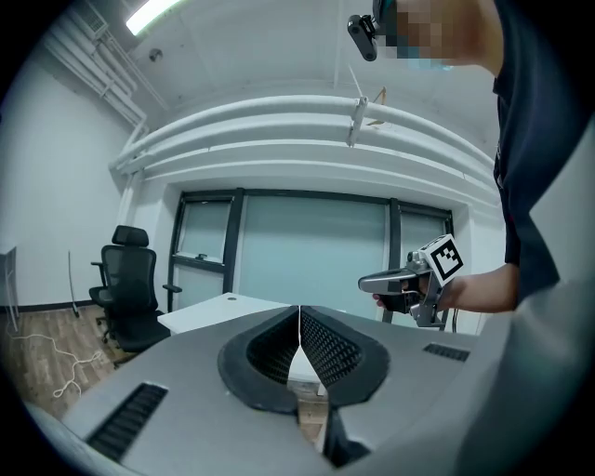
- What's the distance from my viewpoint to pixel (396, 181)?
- approx. 110.5 centimetres
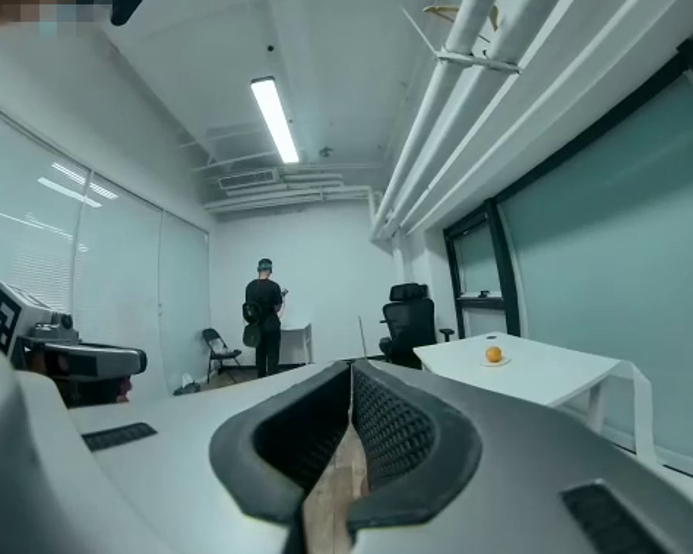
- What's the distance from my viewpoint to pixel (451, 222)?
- approx. 235.6 centimetres
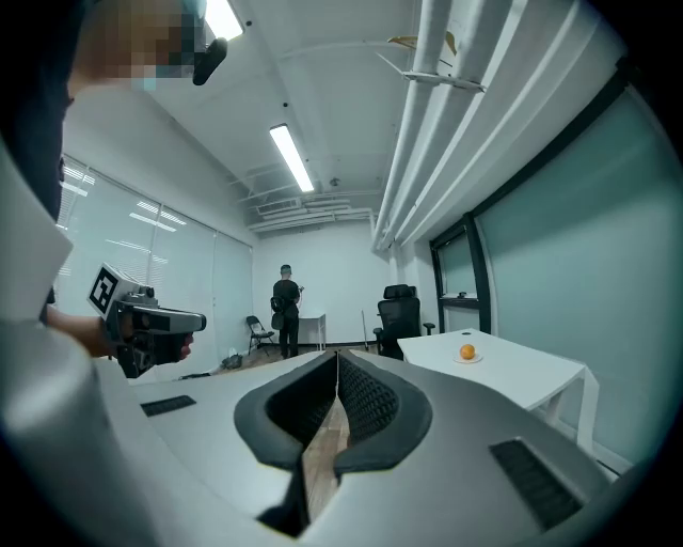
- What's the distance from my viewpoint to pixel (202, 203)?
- approx. 209.9 centimetres
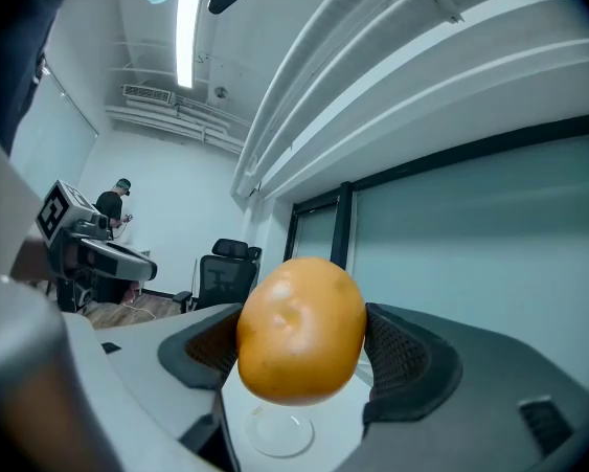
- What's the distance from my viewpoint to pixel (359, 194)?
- approx. 119.1 centimetres
